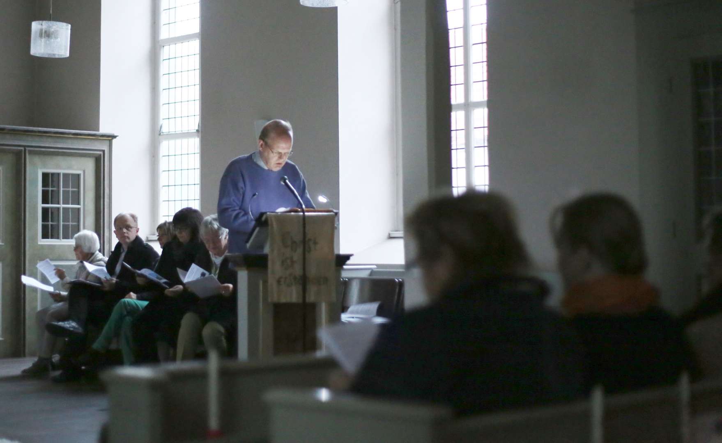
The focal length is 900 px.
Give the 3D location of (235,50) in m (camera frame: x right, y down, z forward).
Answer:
(-1.28, -1.75, 9.20)

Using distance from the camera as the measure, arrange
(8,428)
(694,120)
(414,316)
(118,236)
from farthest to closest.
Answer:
(118,236), (8,428), (694,120), (414,316)

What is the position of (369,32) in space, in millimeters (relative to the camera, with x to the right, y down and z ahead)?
(80, -1807, 8602)

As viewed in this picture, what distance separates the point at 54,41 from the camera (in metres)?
9.02

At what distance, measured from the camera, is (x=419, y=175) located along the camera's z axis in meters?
6.17

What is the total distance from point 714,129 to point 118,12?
7.93 m

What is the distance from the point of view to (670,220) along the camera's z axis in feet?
14.5

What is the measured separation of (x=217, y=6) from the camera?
9422mm

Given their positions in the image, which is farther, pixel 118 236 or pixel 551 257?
pixel 118 236

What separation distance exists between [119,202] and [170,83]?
1.56 metres

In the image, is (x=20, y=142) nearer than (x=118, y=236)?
No

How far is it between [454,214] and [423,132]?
574 cm

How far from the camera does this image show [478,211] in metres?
1.65

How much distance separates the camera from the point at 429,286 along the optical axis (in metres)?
1.66

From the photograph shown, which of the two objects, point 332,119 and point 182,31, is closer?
point 332,119

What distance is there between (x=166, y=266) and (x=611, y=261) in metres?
5.22

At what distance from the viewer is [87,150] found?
9.72 m

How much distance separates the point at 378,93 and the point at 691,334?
21.5 feet

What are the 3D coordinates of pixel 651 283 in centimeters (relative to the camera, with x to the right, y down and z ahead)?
(65, 14, 203)

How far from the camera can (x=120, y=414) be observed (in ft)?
6.17

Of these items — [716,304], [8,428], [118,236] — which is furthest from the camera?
[118,236]

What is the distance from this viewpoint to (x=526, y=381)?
5.32 feet

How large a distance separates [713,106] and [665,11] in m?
0.52
